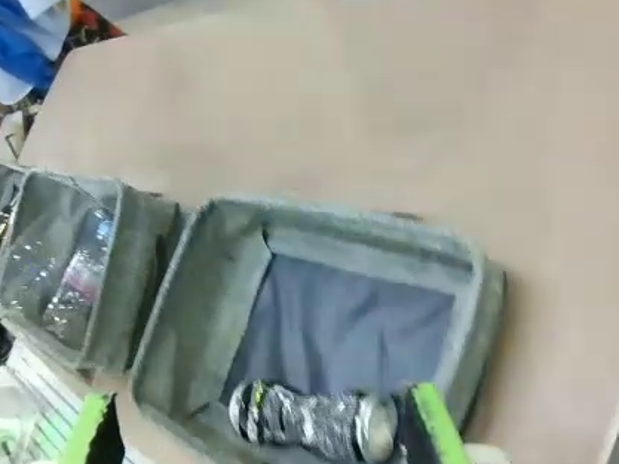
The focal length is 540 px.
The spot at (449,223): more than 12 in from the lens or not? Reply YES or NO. YES
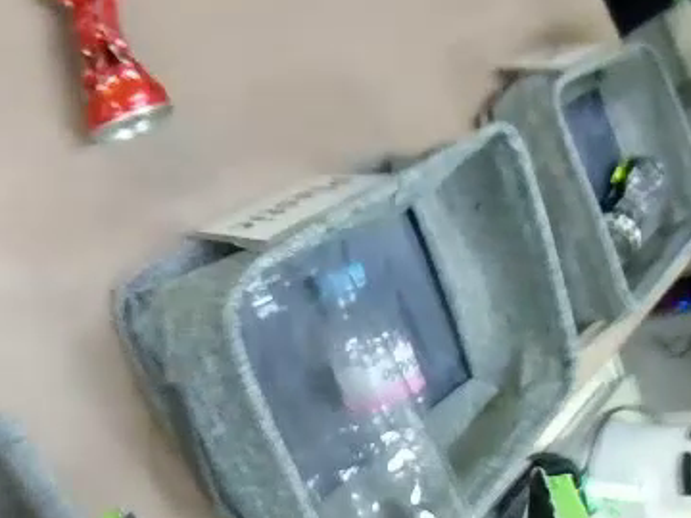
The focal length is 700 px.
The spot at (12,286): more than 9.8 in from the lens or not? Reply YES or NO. YES
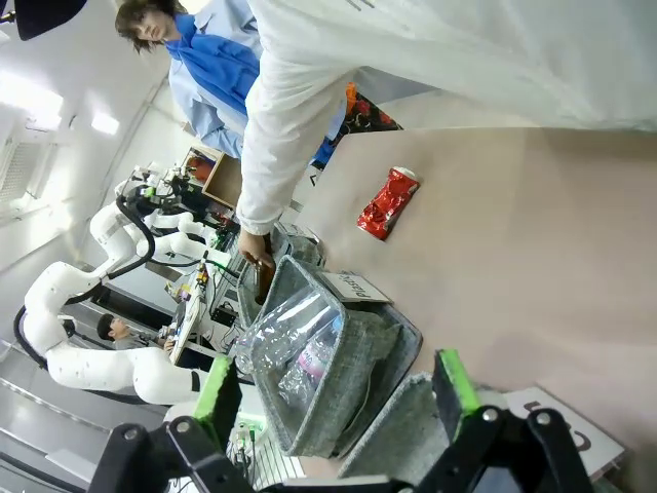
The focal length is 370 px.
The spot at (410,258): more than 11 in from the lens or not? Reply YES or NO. YES
